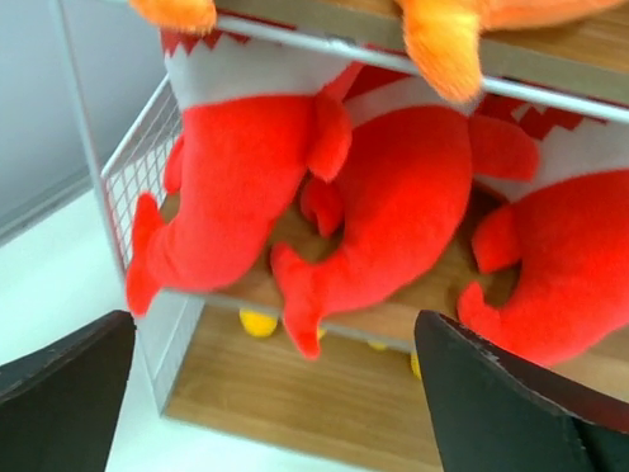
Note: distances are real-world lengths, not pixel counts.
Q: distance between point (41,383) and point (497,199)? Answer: 0.278 meters.
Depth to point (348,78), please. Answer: 0.224 meters.
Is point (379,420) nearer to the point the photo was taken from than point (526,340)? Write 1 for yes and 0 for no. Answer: 0
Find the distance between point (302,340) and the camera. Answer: 0.256 meters.
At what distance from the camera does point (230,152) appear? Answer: 0.214 meters.
